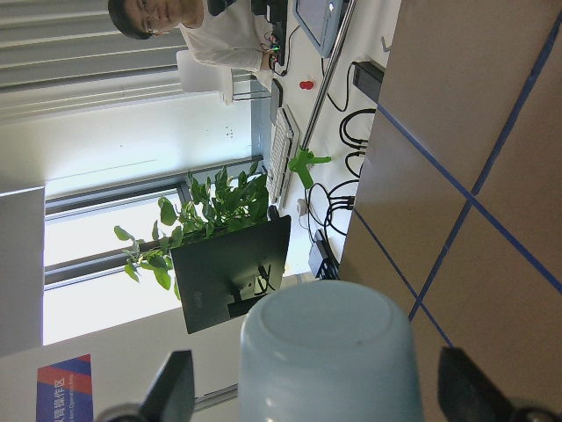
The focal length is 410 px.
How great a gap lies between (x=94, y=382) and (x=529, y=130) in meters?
2.548

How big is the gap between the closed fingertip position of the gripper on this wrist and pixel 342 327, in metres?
0.047

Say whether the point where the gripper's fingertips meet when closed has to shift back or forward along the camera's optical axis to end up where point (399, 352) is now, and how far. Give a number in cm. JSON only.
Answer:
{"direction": "back", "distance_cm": 4.4}

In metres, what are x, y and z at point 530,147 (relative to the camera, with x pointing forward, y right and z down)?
(0.430, 0.260, -0.065)

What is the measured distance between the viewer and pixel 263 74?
155.7 cm

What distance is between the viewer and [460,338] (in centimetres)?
62.1

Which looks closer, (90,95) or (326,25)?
(326,25)

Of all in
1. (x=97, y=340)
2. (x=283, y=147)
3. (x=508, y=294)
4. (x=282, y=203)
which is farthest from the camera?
(x=97, y=340)

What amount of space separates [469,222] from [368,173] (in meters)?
0.251

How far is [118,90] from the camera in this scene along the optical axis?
10.684 feet

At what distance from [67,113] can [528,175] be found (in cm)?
350.9

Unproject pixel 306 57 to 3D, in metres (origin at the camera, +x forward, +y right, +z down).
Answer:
(1.051, 0.052, -0.390)

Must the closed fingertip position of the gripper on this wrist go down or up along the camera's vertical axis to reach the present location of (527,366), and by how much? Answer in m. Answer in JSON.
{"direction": "down", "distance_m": 0.138}

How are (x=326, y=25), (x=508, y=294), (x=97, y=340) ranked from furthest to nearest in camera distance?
(x=97, y=340), (x=326, y=25), (x=508, y=294)

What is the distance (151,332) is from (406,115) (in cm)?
235.8

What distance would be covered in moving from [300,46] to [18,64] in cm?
278.0

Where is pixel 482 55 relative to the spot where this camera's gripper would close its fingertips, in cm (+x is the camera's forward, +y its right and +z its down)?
(30.2, 21.3, -23.4)

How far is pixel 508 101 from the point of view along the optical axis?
0.443m

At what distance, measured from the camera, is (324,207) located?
117.8cm

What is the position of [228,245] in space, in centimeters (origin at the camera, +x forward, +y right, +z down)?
(102.5, -14.4, 9.4)

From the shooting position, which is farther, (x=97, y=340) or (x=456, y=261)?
(x=97, y=340)

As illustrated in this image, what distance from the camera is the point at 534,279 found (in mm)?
467

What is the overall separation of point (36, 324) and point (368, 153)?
275.3 centimetres

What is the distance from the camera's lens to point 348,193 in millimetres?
1001

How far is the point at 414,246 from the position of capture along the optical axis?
67.7cm

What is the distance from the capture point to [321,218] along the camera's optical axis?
1217mm
